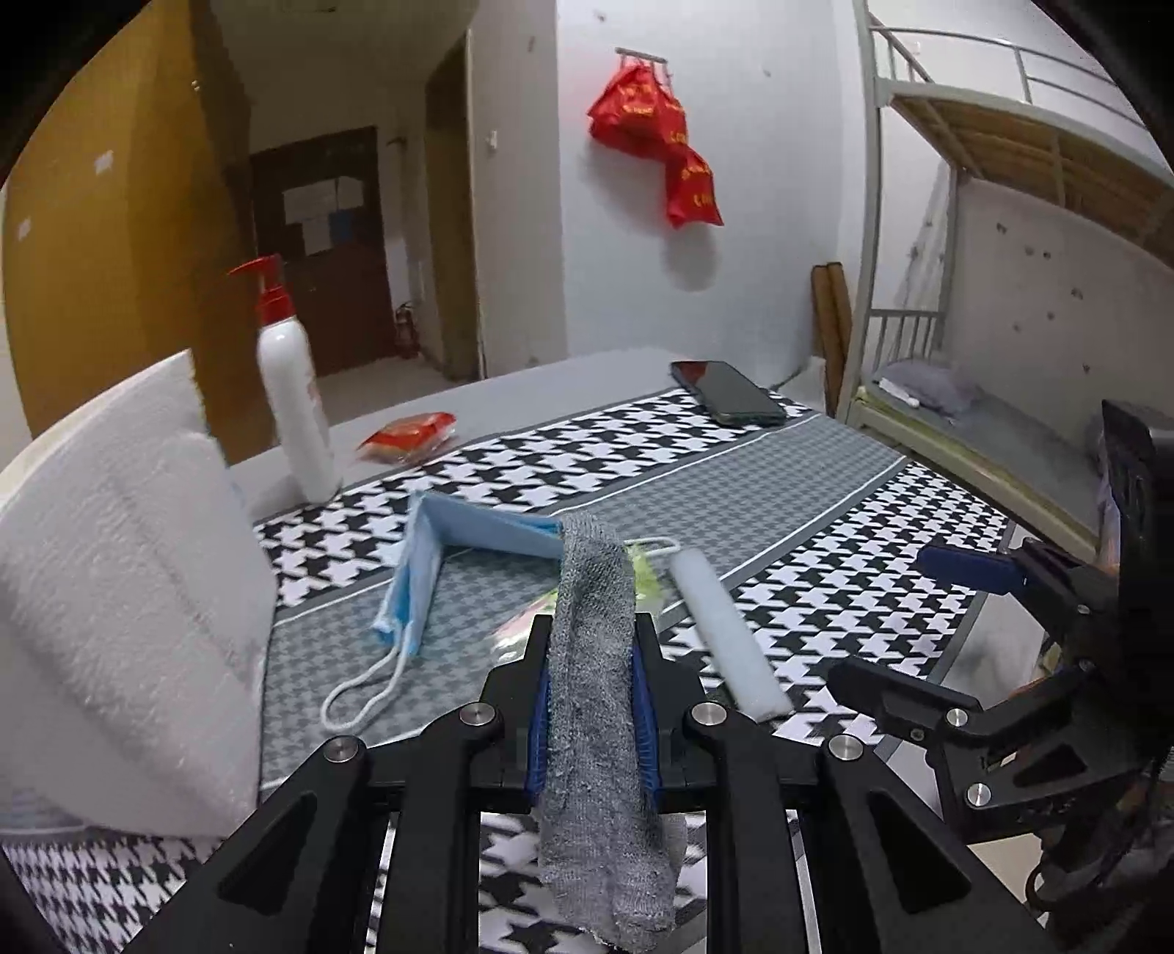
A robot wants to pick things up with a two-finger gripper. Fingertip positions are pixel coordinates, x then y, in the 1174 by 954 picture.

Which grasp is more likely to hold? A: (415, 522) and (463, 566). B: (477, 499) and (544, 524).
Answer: A

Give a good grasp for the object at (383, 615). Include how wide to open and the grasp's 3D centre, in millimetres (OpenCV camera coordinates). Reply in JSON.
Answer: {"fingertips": [[367, 611], [470, 575]], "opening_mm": 60, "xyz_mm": [-90, 43, 223]}

